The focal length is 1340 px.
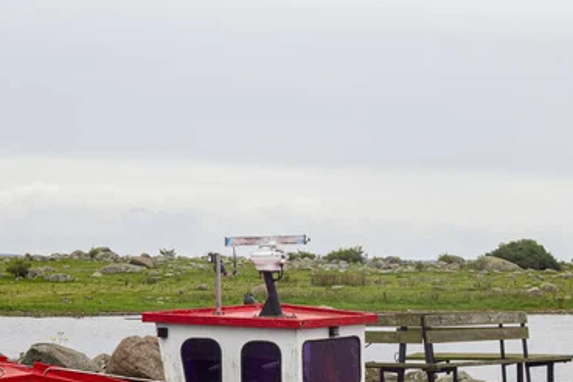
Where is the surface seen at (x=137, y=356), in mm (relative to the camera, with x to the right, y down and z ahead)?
(-3570, 3961, 31996)

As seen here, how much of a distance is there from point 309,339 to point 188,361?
7.71 feet

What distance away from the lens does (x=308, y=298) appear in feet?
222

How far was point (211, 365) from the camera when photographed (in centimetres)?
2413

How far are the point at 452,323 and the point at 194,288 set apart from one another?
148ft

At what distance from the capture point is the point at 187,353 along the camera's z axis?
79.8 feet

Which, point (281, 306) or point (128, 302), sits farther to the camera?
point (128, 302)

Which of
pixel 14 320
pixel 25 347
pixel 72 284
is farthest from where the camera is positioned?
pixel 72 284

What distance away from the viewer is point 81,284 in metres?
78.6

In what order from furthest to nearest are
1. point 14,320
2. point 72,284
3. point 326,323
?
1. point 72,284
2. point 14,320
3. point 326,323

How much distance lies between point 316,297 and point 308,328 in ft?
147

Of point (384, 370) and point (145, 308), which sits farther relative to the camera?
point (145, 308)

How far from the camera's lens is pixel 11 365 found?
101ft

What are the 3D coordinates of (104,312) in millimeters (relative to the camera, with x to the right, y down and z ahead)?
(-9092, 6099, 66891)

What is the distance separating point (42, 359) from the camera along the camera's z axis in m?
33.4

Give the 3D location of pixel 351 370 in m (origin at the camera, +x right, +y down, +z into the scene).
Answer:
(1.19, 3.27, 24.39)

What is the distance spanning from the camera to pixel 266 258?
24.4 m

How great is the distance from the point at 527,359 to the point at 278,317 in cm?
690

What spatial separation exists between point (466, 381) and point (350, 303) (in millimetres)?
38096

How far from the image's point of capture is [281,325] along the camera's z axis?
2330 centimetres

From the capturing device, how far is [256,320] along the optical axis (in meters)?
23.5

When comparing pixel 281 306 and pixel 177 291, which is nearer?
pixel 281 306

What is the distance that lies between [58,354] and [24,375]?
4.13 m
